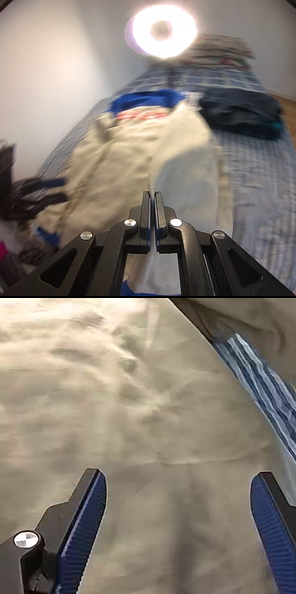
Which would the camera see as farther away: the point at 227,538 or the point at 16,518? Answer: The point at 227,538.
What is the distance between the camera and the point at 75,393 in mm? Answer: About 296 mm.
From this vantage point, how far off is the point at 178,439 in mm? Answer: About 302 mm.
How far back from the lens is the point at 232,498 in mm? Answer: About 280 mm.
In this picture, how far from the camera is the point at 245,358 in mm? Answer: About 400 mm.
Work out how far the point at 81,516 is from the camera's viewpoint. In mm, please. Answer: About 99 mm.
